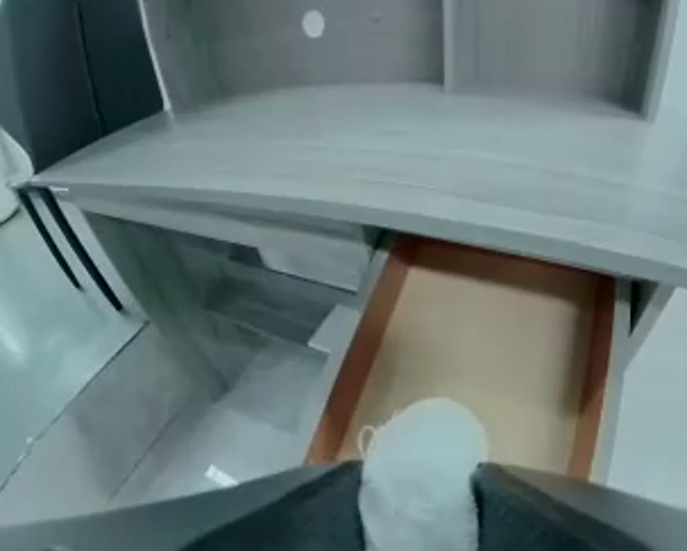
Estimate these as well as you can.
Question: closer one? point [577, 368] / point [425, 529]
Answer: Point [425, 529]

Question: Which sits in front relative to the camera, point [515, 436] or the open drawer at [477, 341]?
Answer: Point [515, 436]

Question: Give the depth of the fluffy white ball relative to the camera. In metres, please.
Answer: Roughly 0.098 m

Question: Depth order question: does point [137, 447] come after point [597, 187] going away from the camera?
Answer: Yes

